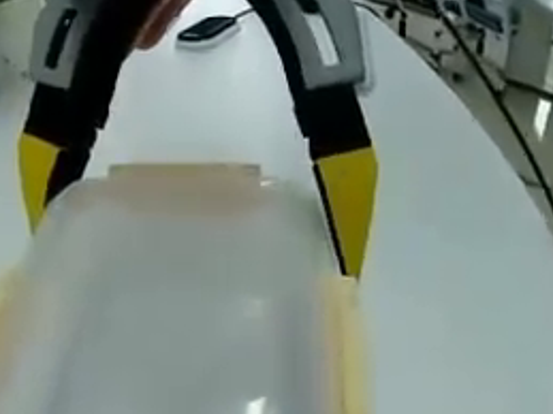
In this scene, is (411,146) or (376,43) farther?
(376,43)

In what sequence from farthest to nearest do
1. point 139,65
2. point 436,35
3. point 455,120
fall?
point 436,35, point 139,65, point 455,120

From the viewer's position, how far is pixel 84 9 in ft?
0.507

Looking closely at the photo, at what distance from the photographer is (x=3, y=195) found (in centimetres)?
28.9

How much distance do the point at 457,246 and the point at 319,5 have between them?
18.2cm

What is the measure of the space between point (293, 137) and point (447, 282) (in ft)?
0.545

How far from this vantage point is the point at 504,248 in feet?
0.918

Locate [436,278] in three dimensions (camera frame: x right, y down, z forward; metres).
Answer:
(0.094, 0.034, 0.250)

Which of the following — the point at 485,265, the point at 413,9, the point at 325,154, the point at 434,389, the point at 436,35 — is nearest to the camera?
the point at 325,154

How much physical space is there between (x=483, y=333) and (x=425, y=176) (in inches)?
5.51

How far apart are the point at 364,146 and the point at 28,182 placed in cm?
13.0

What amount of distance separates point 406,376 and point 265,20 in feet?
0.526

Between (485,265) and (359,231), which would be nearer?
(359,231)

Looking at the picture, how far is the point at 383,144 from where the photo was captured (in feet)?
1.193

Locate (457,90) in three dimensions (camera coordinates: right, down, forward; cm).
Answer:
(117.6, -78.5, 263.9)

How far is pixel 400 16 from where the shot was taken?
2705mm

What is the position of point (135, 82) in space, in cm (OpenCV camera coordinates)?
(-13.5, -13.5, 44.7)

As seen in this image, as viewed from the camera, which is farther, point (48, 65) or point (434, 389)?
point (434, 389)

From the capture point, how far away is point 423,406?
0.609 ft

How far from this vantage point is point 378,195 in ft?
1.005

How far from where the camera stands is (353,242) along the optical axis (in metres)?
0.158

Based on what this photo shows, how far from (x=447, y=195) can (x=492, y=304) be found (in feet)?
0.320

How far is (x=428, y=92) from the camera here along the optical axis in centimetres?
46.9
